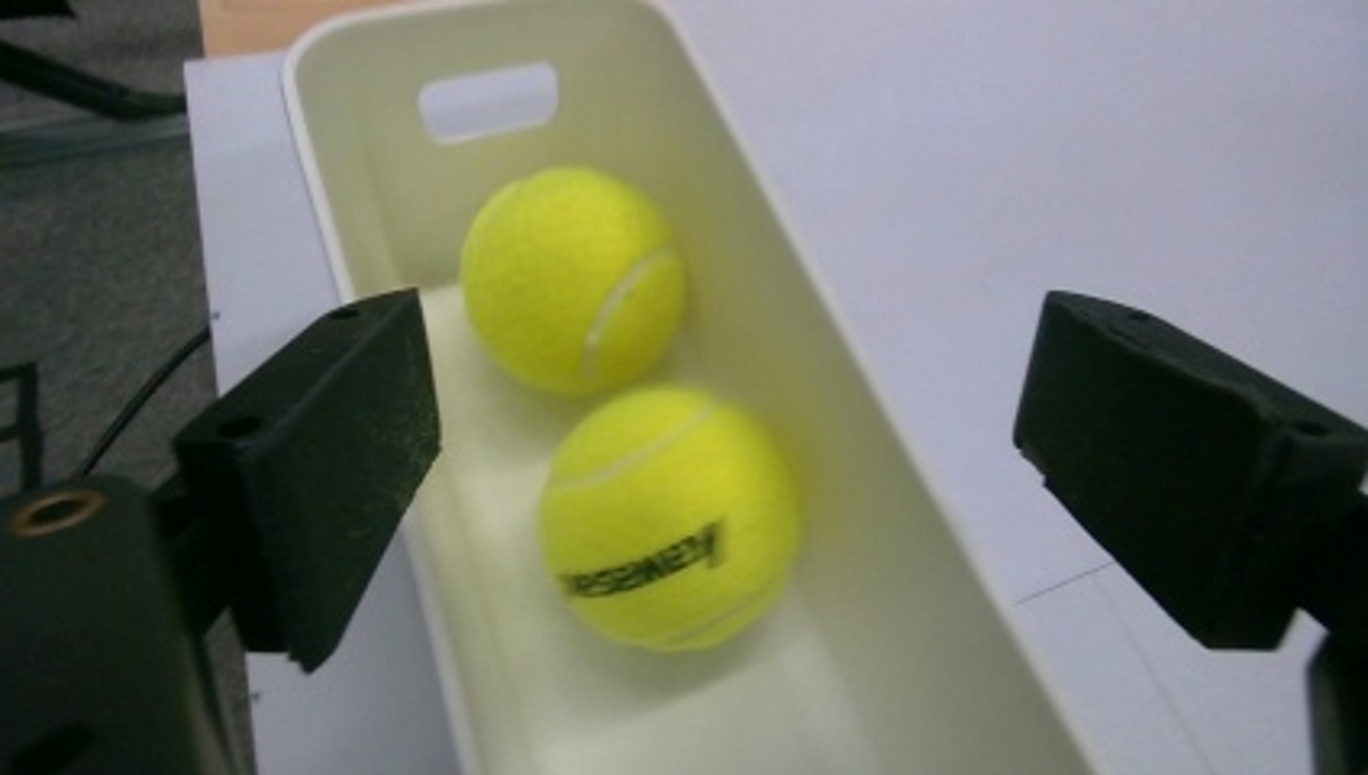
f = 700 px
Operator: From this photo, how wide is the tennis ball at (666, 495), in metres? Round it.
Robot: roughly 0.06 metres
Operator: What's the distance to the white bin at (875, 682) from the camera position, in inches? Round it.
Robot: Around 7 inches.
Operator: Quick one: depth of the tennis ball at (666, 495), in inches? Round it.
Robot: Somewhere near 6 inches.
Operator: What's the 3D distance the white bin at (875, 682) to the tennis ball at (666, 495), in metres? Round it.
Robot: They're about 0.07 metres apart.
